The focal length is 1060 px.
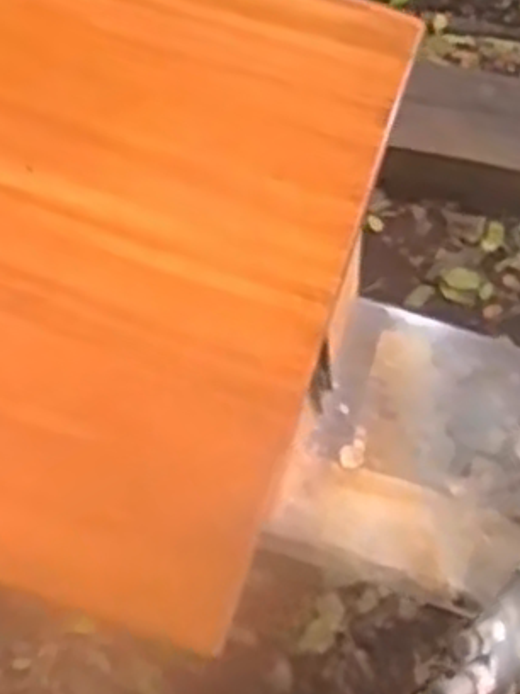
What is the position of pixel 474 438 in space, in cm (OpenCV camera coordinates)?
(17.4, 7.3, 86.0)

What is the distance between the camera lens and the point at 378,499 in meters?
0.860

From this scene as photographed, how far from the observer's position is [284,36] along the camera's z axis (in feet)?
1.789

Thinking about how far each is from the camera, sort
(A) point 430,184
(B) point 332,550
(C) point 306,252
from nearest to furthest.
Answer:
(C) point 306,252 → (B) point 332,550 → (A) point 430,184

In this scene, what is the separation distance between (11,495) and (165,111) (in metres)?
0.201

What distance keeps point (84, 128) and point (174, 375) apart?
0.137 m

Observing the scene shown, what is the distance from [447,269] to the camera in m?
1.280

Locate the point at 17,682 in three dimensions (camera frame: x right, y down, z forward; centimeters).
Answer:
(-25.0, 34.9, 121.6)

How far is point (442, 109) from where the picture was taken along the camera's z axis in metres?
1.157

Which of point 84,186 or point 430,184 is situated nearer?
point 84,186

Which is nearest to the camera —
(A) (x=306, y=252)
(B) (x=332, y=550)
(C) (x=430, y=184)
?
(A) (x=306, y=252)

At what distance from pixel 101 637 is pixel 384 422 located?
0.481 meters

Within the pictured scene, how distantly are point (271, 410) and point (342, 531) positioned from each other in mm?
358

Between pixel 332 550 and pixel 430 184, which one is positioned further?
pixel 430 184

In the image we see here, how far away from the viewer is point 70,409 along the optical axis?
1.719 feet

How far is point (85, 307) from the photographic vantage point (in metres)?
0.534

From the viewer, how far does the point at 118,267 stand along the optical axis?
537 millimetres

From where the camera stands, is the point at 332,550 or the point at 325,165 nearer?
the point at 325,165

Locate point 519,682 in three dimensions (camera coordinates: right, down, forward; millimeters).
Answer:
(120, 154, 502)

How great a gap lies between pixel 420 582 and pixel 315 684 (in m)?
0.387

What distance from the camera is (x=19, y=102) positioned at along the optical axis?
0.559 meters

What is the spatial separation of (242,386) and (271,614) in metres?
0.727

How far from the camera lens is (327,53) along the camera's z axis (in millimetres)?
540
